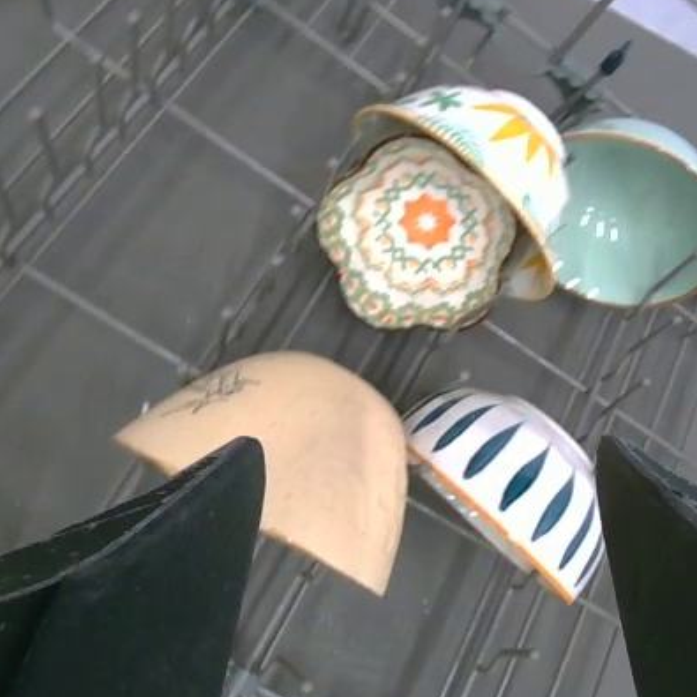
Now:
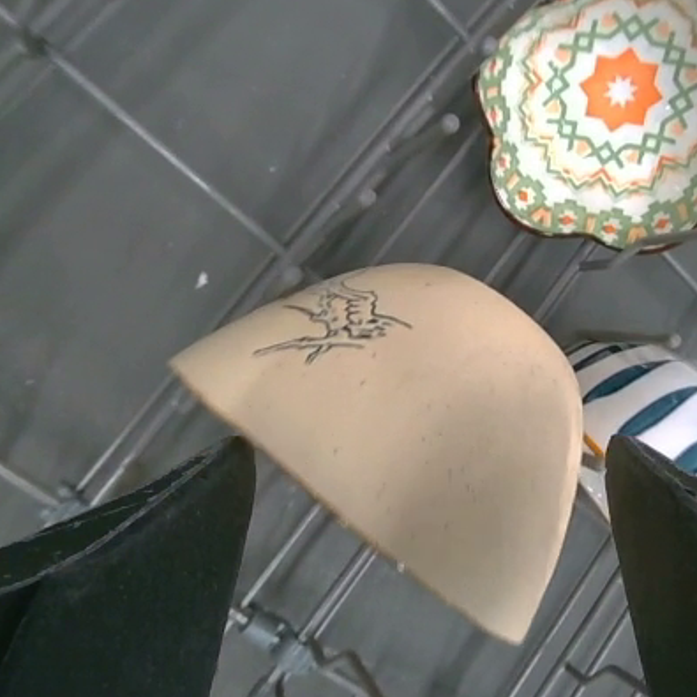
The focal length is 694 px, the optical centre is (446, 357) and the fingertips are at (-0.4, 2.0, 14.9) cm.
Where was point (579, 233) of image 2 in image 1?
[418, 324]
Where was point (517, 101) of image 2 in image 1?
[355, 241]
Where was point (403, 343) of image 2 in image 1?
[254, 392]
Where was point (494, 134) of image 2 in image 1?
[339, 266]
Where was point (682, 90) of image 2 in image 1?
[467, 213]
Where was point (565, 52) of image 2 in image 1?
[382, 203]
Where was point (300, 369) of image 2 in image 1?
[189, 418]
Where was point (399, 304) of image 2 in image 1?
[251, 374]
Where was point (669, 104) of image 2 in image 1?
[462, 224]
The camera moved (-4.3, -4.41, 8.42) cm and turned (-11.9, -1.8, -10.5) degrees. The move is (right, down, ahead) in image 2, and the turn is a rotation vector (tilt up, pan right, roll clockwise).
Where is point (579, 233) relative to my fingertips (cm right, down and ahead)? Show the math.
Match in image 1: (418, 324)
Lens distortion: small
Corrected for the turn = (418, 324) rotated by (11.9, 1.8, 10.5) degrees = (459, 174)
Shift in x = 459 - 579 = -120 px
Pixels from centre = 459 - 446 = 13 px
Depth = (focal length * move right - pixels from centre * move ahead) / shift = (694 * (-4.3) - 13 * 8.42) / (-120) = (-2984.2 - 109.46) / (-120) = -3093.66 / (-120) = 25.8 cm
Right of the camera = (x - centre x) * depth / focal length = (579 - 446) * 25.8 / 694 = 4.9 cm
Down from the camera = (y - centre y) * depth / focal length = (233 - 357) * 25.8 / 694 = -4.6 cm
Offset = (right, down, depth) - fingertips = (4.9, -4.6, 25.8) - (-0.4, 2.0, 14.9) = (5.3, -6.6, 10.9) cm
Would the fingertips close on that exact spot? no
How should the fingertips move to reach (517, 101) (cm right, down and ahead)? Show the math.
Match in image 1: (355, 241)
Lens distortion: small
Corrected for the turn = (355, 241) rotated by (11.9, 1.8, 10.5) degrees = (410, 73)
Shift in x = 410 - 517 = -107 px
Pixels from centre = 410 - 446 = -36 px
Depth = (focal length * move right - pixels from centre * move ahead) / shift = (694 * (-4.3) - (-36) * 8.42) / (-107) = (-2984.2 - (-303.12)) / (-107) = -2681.08 / (-107) = 25.1 cm
Right of the camera = (x - centre x) * depth / focal length = (517 - 446) * 25.1 / 694 = 2.6 cm
Down from the camera = (y - centre y) * depth / focal length = (101 - 357) * 25.1 / 694 = -9.3 cm
Offset = (right, down, depth) - fingertips = (2.6, -9.3, 25.1) - (-0.4, 2.0, 14.9) = (3.0, -11.3, 10.2) cm
Would the fingertips close on that exact spot? no
